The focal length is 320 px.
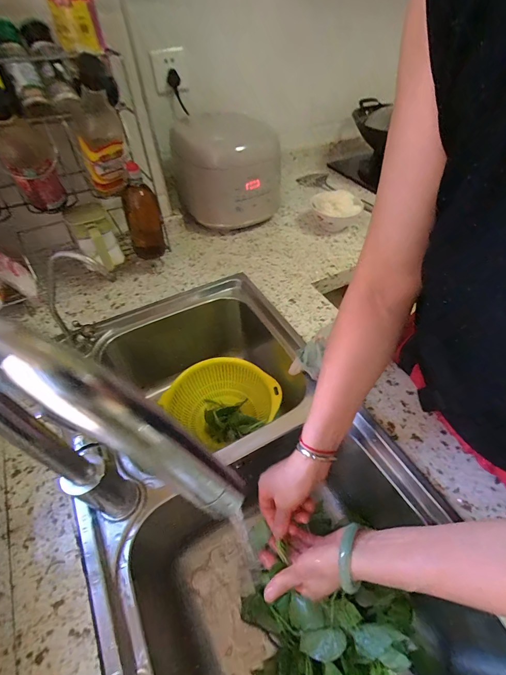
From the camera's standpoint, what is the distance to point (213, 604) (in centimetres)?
48.3

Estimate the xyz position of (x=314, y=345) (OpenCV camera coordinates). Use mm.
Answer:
(99, 13, 499)

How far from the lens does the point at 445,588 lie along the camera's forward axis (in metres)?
0.264

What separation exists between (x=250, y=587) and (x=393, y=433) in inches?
13.36

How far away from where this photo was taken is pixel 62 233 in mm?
679

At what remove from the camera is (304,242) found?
0.783 metres

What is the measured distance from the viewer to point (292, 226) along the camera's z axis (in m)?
0.844

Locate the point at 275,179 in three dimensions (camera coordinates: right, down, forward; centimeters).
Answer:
(5.7, -38.7, 79.0)

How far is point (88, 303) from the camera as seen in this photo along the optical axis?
64.7cm

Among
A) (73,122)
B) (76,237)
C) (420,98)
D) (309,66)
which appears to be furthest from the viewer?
(309,66)

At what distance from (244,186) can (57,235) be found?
16.00 inches

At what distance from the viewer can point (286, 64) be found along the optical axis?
0.969 metres

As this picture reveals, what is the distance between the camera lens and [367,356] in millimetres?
355

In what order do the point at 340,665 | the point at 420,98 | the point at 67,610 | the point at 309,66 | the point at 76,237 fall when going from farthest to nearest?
1. the point at 309,66
2. the point at 76,237
3. the point at 340,665
4. the point at 67,610
5. the point at 420,98

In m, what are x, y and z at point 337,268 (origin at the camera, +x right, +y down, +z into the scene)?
(0.192, -0.154, 0.713)

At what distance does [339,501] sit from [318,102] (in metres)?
1.243

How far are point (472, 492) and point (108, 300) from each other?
0.687 metres

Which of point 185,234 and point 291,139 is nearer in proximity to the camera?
point 185,234

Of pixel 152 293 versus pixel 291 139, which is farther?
pixel 291 139

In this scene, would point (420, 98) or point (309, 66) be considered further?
point (309, 66)

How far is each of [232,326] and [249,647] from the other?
1.825 ft

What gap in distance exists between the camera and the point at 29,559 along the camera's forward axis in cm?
36.2

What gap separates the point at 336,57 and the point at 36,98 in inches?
41.62
